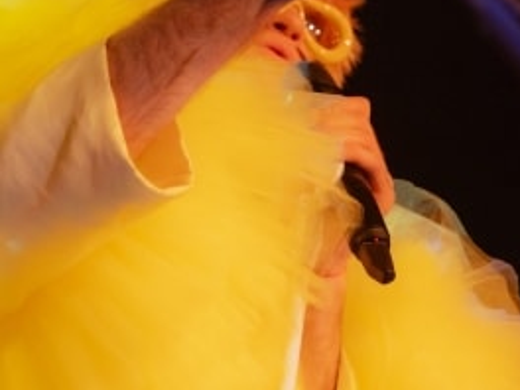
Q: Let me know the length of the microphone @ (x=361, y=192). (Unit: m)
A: Approx. 0.24 m.
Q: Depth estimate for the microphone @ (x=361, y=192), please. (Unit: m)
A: Approx. 2.03 m.
